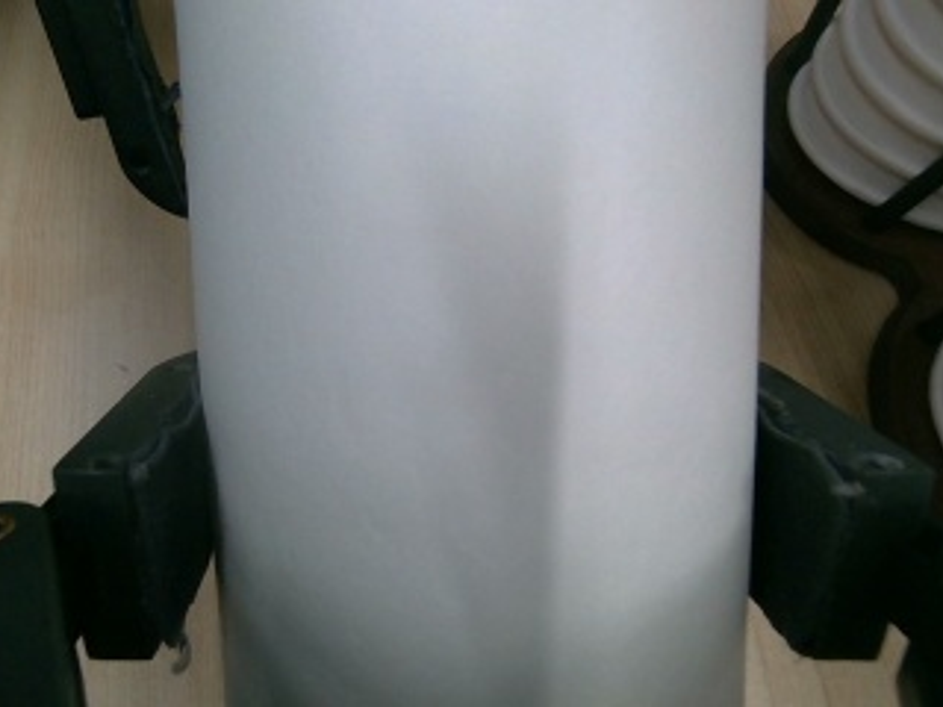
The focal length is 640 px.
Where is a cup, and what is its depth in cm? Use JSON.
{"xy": [472, 354], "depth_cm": 5.9}
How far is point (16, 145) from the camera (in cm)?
22.9
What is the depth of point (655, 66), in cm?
5.7
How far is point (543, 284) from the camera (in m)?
0.058
